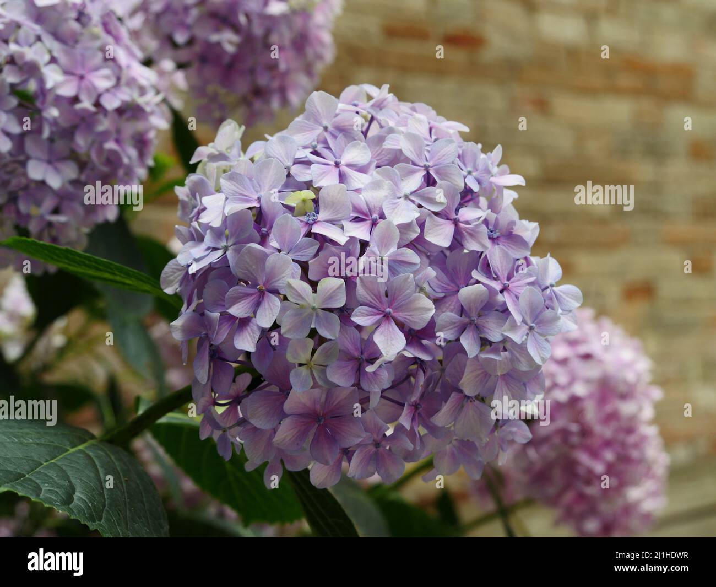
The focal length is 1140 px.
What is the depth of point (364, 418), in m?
0.382
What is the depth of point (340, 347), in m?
0.373
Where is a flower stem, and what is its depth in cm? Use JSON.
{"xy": [148, 417], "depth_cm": 42.9}
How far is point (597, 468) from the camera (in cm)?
59.2
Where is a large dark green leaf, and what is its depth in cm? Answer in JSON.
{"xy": [224, 474], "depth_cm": 48.7}
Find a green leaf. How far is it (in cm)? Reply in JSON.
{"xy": [128, 302], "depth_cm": 50.9}
